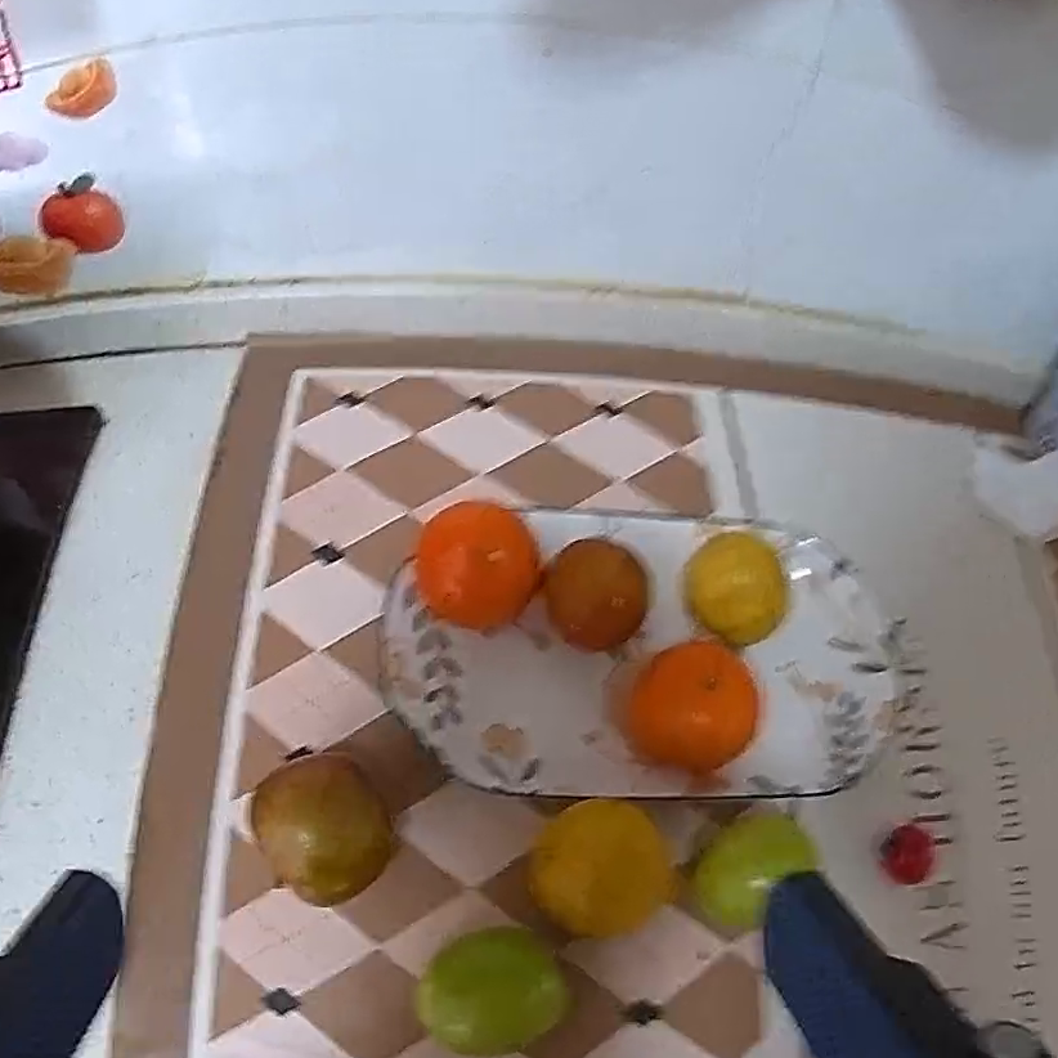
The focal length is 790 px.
From the camera's view, would pushing the brownish fruit located at <322, 826> on its right side make it slide toward the green fruit located at <494, 989>? -> No.
To swap the places of the green fruit located at <494, 989> and the brownish fruit located at <322, 826>, which way in the image must the brownish fruit located at <322, 826> move, left or right? -> Right.
